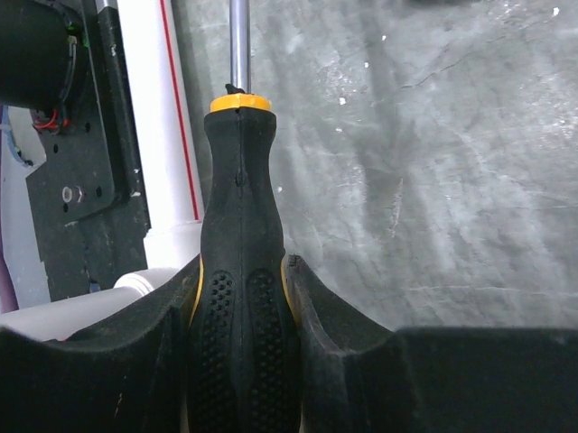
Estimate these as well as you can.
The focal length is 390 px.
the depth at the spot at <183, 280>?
11.2cm.
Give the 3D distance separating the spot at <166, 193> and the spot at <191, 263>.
5.3cm.
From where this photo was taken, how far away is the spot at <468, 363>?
3.3cm.
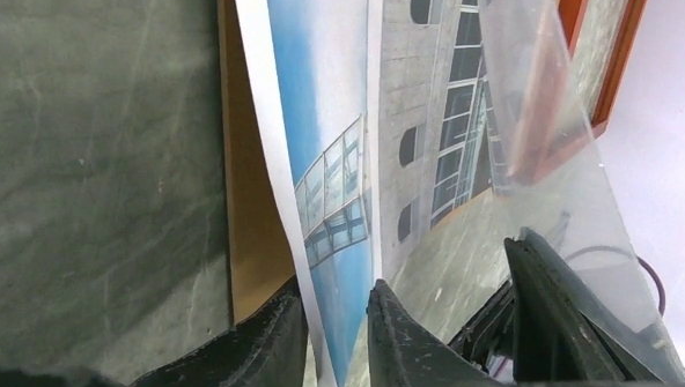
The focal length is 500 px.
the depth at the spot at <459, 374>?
7.7cm.
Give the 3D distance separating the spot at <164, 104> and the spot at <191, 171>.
2.1cm.
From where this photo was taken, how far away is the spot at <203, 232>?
15.2cm.
